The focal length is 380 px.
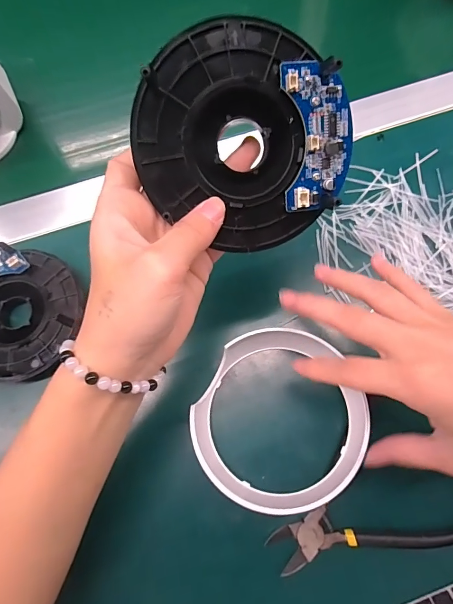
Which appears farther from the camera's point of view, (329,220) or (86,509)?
(329,220)

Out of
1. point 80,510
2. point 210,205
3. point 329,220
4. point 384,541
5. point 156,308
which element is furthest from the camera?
point 329,220

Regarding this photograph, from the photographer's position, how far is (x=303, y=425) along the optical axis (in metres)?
0.272

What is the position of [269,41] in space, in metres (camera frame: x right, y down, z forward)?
(0.020, -0.118, 0.167)

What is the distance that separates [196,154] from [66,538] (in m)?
0.216

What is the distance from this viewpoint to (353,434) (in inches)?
10.02

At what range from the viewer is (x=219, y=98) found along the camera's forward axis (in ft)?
0.570

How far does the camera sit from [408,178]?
0.323m

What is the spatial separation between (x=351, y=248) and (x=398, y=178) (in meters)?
0.081

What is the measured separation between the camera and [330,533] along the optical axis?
9.79 inches

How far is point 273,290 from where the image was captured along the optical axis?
32.3 centimetres

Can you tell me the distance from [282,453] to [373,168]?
0.254 metres

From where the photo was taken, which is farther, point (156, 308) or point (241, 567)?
point (241, 567)

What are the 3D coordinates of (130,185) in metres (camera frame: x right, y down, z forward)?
(-0.046, -0.057, 0.188)

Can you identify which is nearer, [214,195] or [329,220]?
[214,195]

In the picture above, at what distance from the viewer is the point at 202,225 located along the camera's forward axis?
0.176 meters

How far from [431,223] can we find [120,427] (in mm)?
287

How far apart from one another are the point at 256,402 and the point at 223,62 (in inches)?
8.62

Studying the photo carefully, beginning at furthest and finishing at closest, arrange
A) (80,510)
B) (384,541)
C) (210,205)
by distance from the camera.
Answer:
(384,541) → (80,510) → (210,205)

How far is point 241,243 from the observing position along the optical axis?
0.644ft

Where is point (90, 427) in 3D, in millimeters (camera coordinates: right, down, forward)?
(-63, 59, 184)

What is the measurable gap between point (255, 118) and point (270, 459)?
0.223 meters

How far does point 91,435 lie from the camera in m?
0.186
